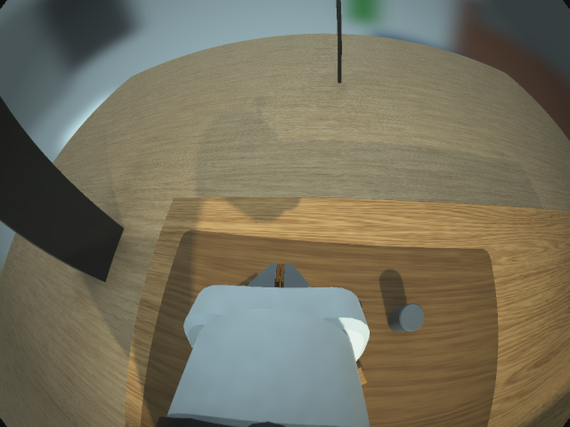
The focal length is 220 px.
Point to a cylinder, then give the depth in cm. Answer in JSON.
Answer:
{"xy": [406, 318], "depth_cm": 18.1}

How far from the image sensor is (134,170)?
1.46m

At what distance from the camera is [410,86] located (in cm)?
166.7

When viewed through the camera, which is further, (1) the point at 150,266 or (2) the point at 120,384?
(2) the point at 120,384

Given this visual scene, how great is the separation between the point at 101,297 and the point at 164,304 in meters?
1.19

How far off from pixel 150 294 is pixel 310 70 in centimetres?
240.3

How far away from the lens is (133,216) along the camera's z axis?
1192 mm

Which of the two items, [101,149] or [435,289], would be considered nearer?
[435,289]

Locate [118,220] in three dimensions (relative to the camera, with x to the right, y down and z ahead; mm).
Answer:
(-1152, 46, 1199)

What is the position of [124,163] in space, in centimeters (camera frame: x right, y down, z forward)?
(-143.6, -45.0, 154.6)

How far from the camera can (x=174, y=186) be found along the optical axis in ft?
4.17

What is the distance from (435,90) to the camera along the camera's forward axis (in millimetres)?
1633

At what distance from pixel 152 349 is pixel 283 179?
41.03 inches

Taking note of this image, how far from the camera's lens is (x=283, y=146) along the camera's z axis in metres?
1.32

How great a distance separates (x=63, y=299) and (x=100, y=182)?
107.4 cm

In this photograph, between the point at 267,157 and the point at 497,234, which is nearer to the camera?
the point at 497,234

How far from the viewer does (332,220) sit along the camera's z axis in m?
0.30

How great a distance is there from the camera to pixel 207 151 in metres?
1.41
